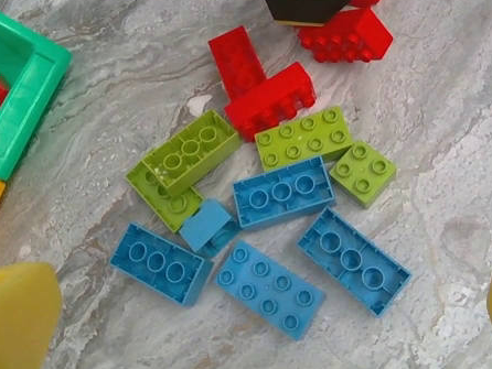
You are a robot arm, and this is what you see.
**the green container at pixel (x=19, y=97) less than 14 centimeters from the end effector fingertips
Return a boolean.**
False

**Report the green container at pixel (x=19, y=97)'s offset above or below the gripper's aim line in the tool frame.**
Down 5.9 centimeters

